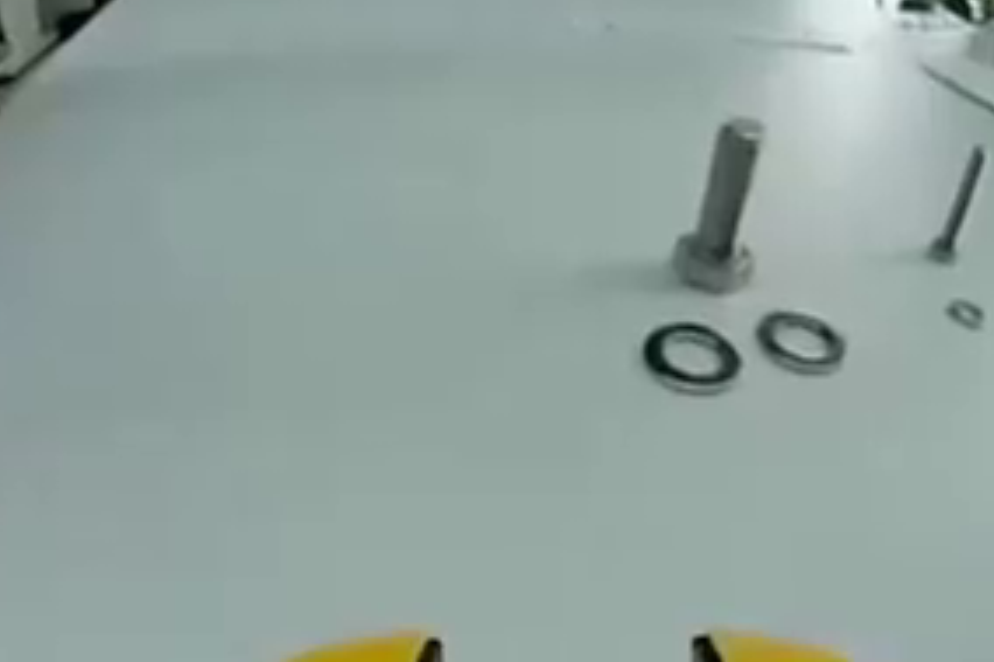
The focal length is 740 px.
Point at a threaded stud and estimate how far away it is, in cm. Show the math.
Pixel: (722, 204)
Edges: (709, 292), (723, 124)
Apparent span = √((723 - 709)² + (292 - 124)²) = 169 px
Real span ≈ 6.8 cm
Depth = focal length · real span / apparent span = 740 · 6.8 / 169 = 29.8 cm
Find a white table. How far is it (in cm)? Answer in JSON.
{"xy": [302, 162], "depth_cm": 35.8}
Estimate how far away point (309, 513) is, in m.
0.192
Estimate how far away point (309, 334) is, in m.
0.253
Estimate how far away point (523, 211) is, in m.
0.336
